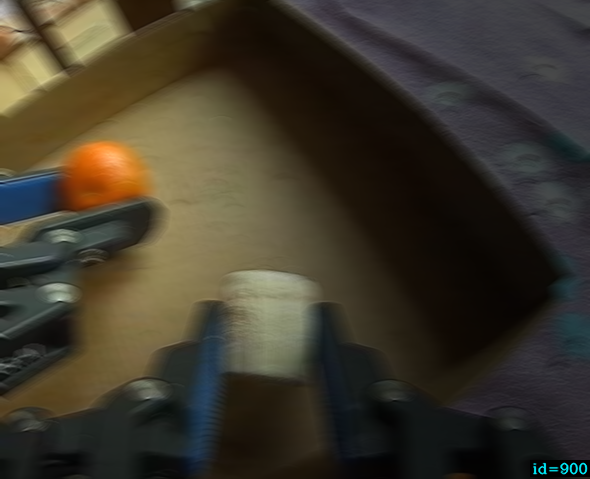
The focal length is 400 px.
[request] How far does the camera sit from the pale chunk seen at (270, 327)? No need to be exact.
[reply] 105 mm
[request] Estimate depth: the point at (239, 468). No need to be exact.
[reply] 122 mm
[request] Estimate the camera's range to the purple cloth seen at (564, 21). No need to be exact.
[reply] 196 mm
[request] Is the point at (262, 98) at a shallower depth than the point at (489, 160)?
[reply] nope
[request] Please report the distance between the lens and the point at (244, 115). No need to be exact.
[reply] 188 mm
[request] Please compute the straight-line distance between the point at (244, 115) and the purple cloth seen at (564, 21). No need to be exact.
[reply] 227 mm
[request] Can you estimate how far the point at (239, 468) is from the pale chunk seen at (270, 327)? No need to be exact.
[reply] 60 mm
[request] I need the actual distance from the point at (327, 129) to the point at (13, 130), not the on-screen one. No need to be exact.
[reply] 169 mm
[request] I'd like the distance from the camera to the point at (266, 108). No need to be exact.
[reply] 187 mm
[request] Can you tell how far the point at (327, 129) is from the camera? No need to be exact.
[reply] 176 mm
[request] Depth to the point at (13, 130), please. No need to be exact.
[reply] 174 mm
